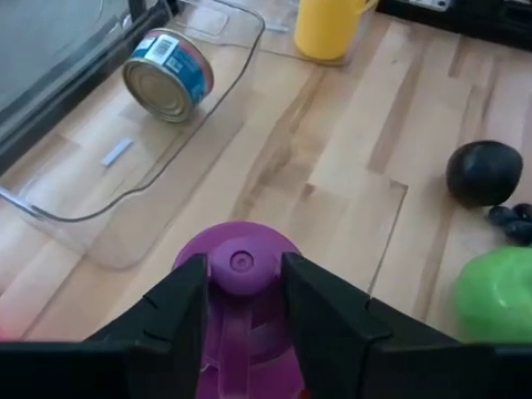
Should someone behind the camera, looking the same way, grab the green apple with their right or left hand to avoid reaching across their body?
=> right
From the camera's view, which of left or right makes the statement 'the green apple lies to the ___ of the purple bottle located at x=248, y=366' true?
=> right
